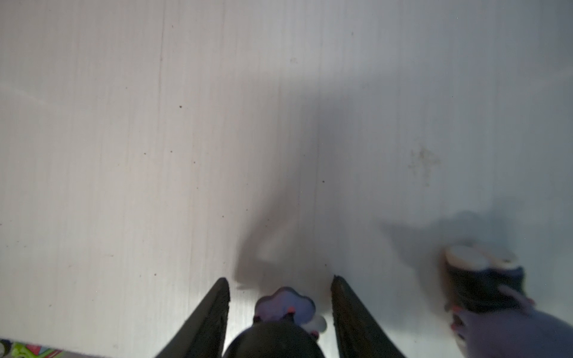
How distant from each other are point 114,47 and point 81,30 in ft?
0.080

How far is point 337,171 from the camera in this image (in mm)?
99

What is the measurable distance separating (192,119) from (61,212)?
0.308 feet

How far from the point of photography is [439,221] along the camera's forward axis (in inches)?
3.66

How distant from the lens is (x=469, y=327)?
0.078 metres

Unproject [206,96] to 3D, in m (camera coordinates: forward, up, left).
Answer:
(0.108, 0.038, 0.039)

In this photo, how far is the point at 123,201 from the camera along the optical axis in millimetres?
112

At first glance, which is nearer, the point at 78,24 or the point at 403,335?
the point at 403,335

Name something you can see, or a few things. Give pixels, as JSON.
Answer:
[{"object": "figurine", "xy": [283, 305]}]

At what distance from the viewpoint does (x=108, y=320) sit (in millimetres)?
112

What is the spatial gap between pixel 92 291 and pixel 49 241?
3.9cm

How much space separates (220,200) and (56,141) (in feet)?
0.349

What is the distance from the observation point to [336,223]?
0.324 feet

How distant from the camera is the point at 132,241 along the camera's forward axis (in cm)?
11.1

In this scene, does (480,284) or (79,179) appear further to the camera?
(79,179)

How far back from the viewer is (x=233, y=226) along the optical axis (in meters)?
0.105

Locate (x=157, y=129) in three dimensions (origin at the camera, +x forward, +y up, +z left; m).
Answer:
(0.111, 0.022, 0.067)
